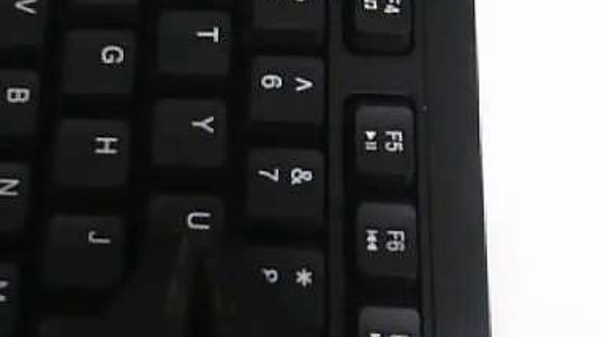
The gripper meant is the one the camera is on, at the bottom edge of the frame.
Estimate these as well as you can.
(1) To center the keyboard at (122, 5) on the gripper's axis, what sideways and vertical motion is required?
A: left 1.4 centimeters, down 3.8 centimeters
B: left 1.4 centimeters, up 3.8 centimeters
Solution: B
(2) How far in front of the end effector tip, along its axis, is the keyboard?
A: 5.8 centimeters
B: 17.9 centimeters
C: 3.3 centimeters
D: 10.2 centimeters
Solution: A
